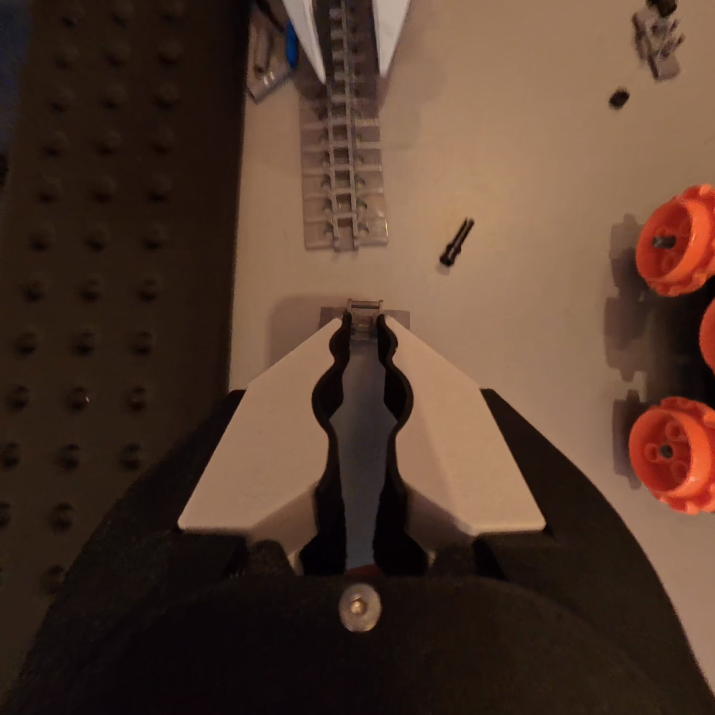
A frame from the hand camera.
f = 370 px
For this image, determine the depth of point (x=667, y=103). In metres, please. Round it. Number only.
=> 0.18
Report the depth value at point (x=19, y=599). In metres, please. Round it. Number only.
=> 0.13
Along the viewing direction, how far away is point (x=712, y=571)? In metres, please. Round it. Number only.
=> 0.14
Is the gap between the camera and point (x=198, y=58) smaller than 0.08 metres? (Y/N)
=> N.
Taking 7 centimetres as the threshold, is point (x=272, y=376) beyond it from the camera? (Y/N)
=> Y.
